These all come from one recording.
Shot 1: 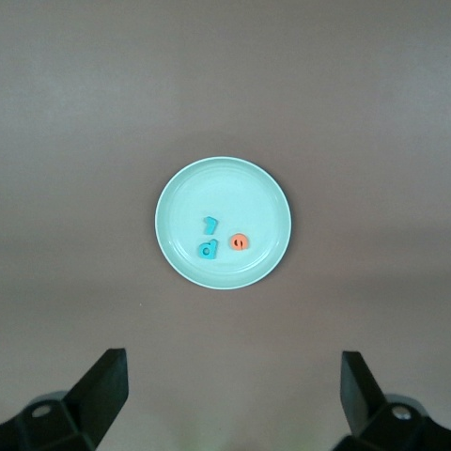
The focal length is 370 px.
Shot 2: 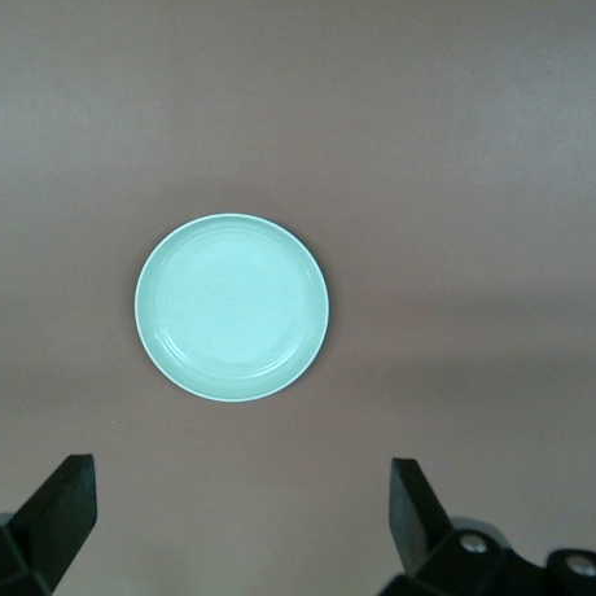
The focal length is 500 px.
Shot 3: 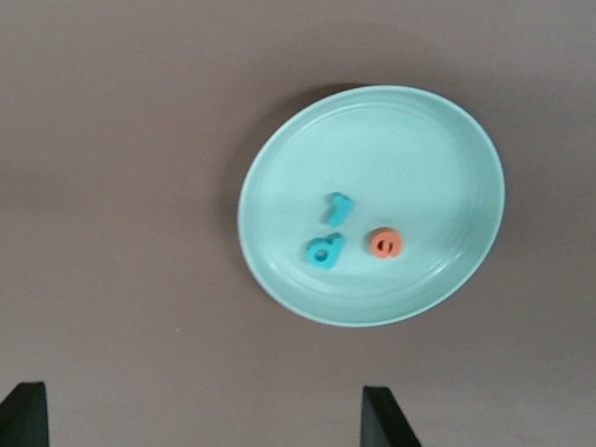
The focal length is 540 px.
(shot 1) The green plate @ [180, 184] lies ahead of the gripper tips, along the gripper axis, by 38.0 cm.
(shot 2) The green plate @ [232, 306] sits 37.3 cm from the gripper's fingertips.
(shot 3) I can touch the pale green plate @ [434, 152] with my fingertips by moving 15.5 cm to the right, 7.0 cm up and 24.2 cm forward.
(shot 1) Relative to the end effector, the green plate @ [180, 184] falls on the left.
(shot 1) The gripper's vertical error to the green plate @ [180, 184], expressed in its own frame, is 7.8 cm up.
